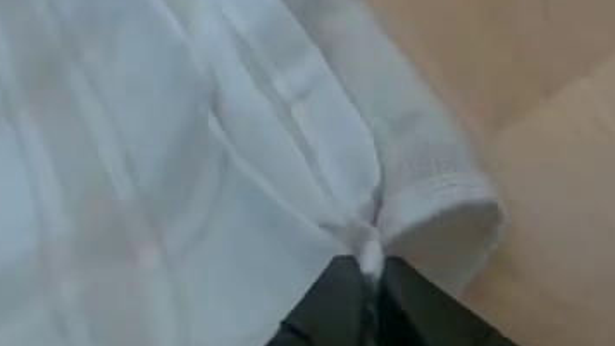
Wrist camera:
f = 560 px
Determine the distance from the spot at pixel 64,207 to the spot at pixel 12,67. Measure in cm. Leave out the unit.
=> 7.1
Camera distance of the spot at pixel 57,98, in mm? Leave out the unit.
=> 204
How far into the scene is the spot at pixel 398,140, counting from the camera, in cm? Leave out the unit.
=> 13.5
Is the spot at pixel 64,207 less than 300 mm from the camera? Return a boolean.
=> true
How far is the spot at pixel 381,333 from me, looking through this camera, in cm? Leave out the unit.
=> 9.2
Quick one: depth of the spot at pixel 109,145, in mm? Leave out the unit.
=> 186
